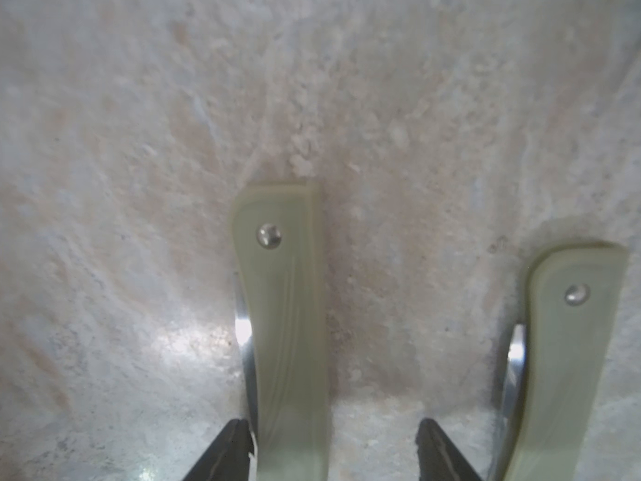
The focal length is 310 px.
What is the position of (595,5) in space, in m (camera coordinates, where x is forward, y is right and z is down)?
(0.066, 0.058, -0.046)

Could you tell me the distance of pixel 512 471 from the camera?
0.096 m

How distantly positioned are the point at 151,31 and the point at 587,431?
0.166 metres

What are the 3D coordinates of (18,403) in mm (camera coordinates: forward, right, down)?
(98, -94, 47)

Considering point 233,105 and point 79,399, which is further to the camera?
point 79,399

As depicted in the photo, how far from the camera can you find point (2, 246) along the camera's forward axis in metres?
0.083

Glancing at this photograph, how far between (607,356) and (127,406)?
150 mm

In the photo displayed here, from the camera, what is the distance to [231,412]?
0.098 metres

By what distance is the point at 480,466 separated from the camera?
106mm

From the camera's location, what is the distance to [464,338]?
90 millimetres

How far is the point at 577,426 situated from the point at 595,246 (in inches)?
2.03

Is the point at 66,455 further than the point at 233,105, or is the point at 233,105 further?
the point at 66,455

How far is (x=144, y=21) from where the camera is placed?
0.069 m

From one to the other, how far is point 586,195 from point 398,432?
0.277 feet

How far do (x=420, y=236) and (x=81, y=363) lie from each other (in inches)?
4.09

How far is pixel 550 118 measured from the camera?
0.238 ft

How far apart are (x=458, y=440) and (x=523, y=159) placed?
86mm

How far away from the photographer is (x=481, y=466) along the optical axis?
10.6 centimetres

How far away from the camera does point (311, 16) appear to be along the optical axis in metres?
0.067

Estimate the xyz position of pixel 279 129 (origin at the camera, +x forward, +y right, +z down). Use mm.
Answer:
(74, -9, -24)

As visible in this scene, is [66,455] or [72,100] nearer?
[72,100]
